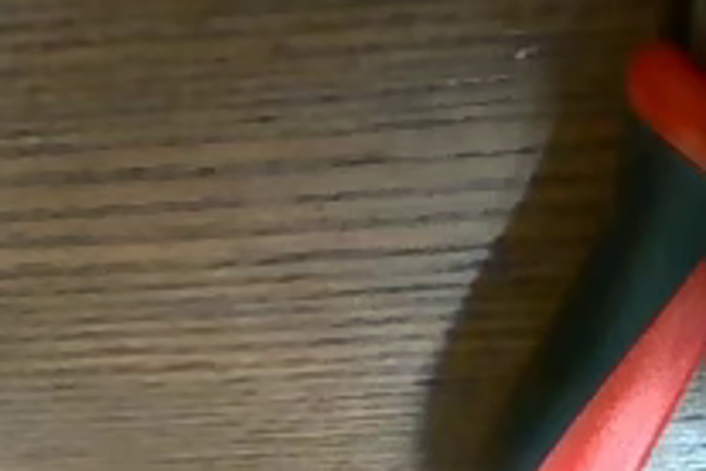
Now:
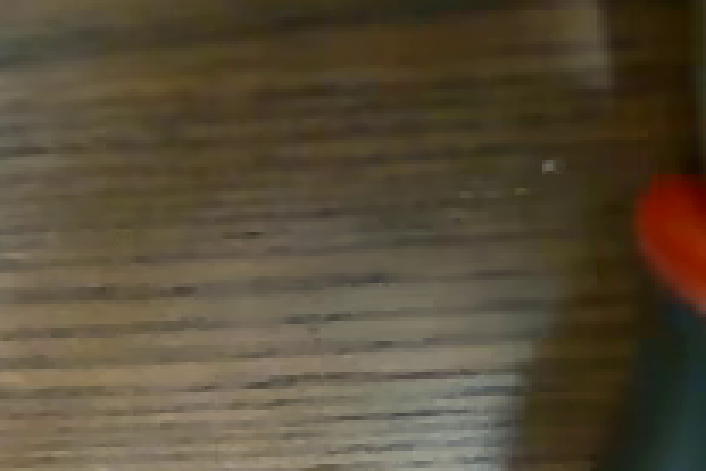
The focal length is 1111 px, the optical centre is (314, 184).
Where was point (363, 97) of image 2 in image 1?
out of view
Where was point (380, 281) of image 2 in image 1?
[378, 162]
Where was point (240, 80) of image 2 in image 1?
out of view
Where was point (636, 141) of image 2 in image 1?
[595, 33]
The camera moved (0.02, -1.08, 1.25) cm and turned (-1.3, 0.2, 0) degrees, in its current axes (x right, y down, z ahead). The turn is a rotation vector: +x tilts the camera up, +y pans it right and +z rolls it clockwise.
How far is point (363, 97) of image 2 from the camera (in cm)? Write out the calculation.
Match in image 1: out of view, so can't triangulate
Depth: about 7.2 cm
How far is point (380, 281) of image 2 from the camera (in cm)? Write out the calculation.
Match in image 1: (378, 162)
Lens distortion: small
With the camera's turn undone = (378, 162) rotated by (1.3, -0.2, 0) degrees = (374, 137)
Disparity in y = 137 - 281 = -144 px
Pixels from centre = 137 - 184 = -47 px
Depth = (focal length * move down - pixels from centre * move ahead) / disparity = (1111 * (-1.08) - (-47) * 1.25) / (-144) = (-1199.88 - (-58.75)) / (-144) = -1141.13 / (-144) = 7.9 cm
